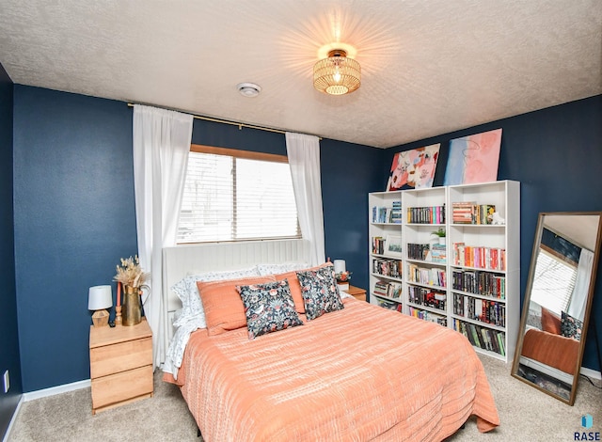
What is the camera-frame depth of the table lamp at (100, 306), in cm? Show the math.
Opposite edges: (100, 285), (100, 326)
Real span parallel to the image plane ≈ 34.9 cm
Apparent span = 326 - 285 = 41 px
Focal length ≈ 320 px
Depth = focal length · real span / apparent span = 320 · 34.9 / 41 = 272.4 cm
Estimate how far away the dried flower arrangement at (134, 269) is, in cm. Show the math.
Opposite edges: (114, 275), (149, 275)
Real span parallel to the image plane ≈ 30.8 cm
Apparent span = 149 - 114 = 35 px
Depth = focal length · real span / apparent span = 320 · 30.8 / 35 = 281.6 cm
